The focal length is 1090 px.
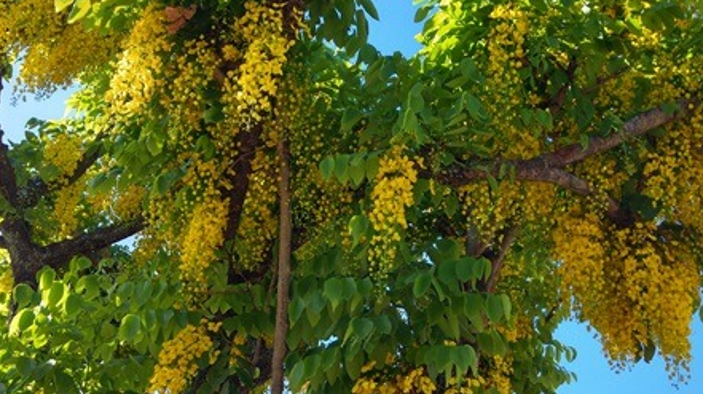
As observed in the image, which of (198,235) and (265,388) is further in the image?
(265,388)

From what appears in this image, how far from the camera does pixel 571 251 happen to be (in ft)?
12.5

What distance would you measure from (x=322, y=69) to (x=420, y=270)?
90 cm

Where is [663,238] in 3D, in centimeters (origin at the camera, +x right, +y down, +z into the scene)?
(115, 15, 398)

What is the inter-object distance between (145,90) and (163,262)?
67 centimetres

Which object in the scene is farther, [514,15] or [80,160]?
[80,160]

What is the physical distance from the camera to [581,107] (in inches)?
151

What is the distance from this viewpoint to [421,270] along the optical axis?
3.44 metres

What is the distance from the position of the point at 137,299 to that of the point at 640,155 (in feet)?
6.04

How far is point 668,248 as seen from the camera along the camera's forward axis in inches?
156

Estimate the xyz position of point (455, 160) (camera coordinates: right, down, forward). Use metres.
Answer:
(0.34, -0.12, 3.62)

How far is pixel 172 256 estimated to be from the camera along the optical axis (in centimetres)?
399

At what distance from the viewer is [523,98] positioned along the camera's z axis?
3.79 m

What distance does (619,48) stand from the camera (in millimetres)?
3731

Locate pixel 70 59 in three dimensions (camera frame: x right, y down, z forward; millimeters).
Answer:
(-1268, -620, 4992)

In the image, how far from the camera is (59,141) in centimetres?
536

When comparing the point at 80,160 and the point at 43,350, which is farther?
the point at 80,160

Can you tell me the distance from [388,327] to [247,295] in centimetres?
84

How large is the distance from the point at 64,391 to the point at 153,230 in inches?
30.4

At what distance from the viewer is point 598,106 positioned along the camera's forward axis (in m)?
4.01

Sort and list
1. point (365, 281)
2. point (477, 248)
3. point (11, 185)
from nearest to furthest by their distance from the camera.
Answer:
point (365, 281) → point (477, 248) → point (11, 185)

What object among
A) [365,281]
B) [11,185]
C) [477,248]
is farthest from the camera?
[11,185]

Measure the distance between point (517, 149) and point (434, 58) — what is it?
1.52 ft
